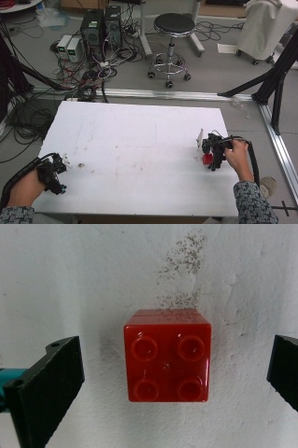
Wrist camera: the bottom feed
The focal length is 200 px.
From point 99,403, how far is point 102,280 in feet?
0.250

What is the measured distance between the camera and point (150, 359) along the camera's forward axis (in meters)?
0.073

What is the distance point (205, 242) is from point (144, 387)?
0.254ft

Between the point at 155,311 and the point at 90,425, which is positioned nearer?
the point at 155,311

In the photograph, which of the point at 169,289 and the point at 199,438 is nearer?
the point at 169,289

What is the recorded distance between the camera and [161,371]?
76 mm

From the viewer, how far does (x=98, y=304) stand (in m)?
0.113

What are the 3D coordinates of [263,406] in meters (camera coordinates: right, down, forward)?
(0.072, 0.044, 0.125)

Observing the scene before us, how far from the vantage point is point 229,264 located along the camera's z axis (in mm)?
104

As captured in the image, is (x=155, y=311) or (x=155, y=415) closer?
(x=155, y=311)

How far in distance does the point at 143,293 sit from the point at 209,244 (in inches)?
1.65

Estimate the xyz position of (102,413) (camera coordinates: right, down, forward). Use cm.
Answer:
(-3.0, 5.1, 13.2)

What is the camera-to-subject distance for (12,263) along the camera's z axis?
110mm

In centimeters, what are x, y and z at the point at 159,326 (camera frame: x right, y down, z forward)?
(0.4, -0.3, 7.2)

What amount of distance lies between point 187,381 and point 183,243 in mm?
70

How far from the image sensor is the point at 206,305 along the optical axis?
11.0cm

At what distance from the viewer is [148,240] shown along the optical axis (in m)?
0.103

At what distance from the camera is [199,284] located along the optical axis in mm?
107

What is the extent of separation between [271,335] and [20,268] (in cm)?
14.4

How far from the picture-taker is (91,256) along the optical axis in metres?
0.106

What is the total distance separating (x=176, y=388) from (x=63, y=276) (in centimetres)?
8.4
